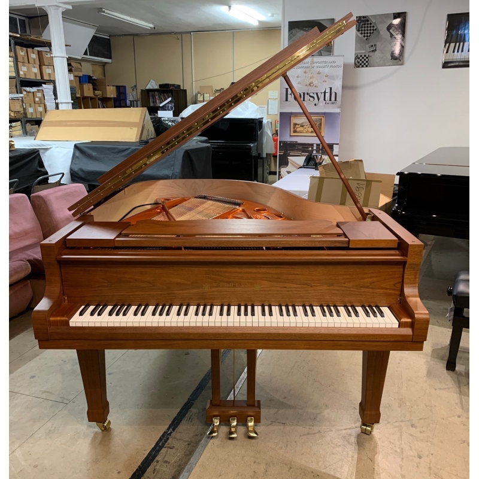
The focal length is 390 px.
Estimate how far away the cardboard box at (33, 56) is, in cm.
694.5
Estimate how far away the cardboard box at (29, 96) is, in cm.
679.3
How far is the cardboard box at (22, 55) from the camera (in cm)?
672.7
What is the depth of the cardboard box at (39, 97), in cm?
700.4
